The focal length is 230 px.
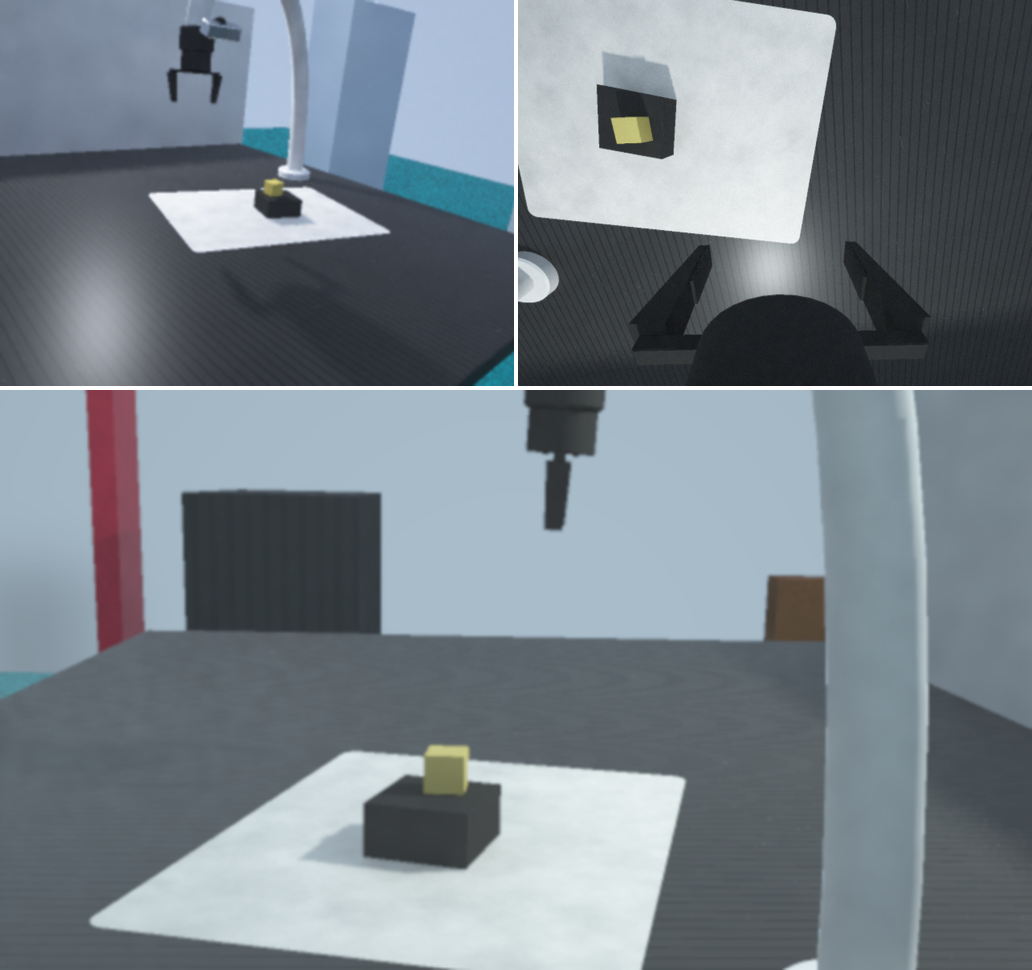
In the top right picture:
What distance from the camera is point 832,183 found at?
359 millimetres

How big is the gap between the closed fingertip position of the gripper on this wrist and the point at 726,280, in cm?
31.0

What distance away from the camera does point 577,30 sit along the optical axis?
0.294 m

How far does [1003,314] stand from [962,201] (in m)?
0.264

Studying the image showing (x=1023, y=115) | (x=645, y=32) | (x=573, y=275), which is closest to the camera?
(x=645, y=32)

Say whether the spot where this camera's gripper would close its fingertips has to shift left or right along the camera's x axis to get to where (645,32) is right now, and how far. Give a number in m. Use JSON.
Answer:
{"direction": "left", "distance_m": 0.165}

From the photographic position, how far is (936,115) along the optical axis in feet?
1.086

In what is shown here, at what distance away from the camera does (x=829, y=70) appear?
1.022 feet

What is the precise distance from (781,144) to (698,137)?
12.1cm

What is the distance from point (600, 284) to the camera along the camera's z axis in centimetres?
41.2

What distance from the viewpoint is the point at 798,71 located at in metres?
0.311

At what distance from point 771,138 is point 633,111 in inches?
6.98

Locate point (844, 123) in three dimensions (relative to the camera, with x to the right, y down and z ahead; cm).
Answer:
(9.8, -9.9, 33.3)

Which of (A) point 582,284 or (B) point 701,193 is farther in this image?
(A) point 582,284

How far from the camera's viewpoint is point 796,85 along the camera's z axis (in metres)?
0.316

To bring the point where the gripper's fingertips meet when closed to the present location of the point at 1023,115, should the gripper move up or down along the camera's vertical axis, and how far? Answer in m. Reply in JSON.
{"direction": "up", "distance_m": 0.146}

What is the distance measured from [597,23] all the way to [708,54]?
0.462ft

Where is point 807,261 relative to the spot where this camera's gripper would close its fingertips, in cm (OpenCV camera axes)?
(5.5, 8.1, 26.1)

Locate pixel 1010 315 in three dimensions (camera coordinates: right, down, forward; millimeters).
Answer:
(450, 234, 444)

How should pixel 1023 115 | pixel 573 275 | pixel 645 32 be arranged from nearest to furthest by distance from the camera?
pixel 645 32, pixel 1023 115, pixel 573 275

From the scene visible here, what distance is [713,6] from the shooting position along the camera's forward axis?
0.288m

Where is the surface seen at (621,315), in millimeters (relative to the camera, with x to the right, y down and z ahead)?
(-287, 228, 434)

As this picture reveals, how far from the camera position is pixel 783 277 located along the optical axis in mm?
412

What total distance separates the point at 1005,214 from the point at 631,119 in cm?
56.3

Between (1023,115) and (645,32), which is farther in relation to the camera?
(1023,115)

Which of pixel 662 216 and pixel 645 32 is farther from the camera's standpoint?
pixel 662 216

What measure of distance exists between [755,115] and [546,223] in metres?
0.379
